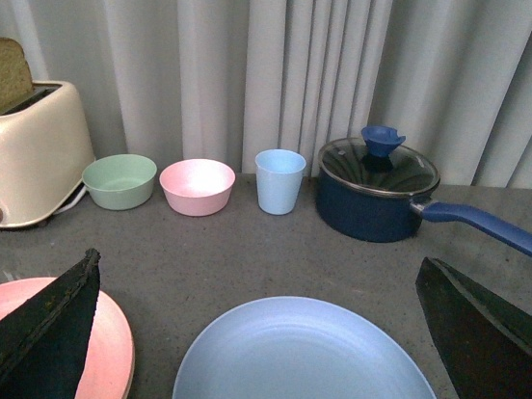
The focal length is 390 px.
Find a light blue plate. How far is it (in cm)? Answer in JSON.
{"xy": [282, 351], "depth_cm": 38.2}
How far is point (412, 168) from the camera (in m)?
0.55
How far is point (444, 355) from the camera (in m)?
0.09
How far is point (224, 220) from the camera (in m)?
0.58
